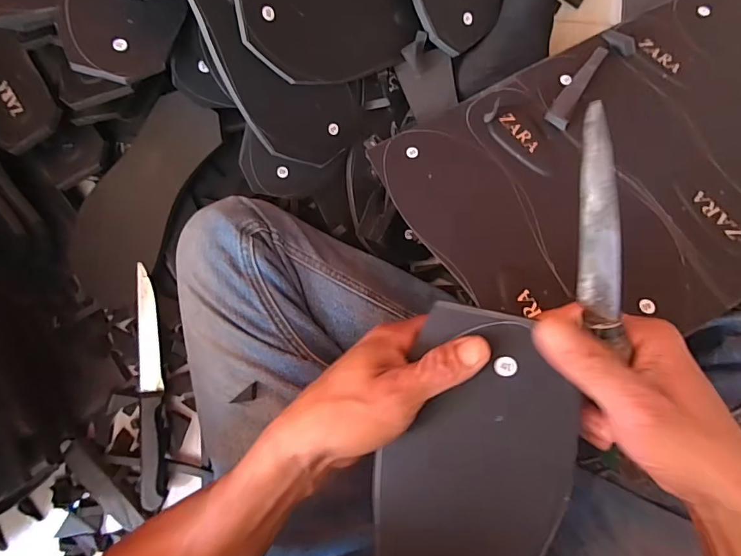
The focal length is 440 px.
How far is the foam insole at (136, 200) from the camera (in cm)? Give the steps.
Endpoints: (191, 99), (86, 296)
Physical span ≈ 24.6 cm
Span in the image = √((191 - 86)² + (296 - 99)²) = 223 px
Distance = focal length × physical span / span in the image = 440 × 24.6 / 223 = 48.5 cm
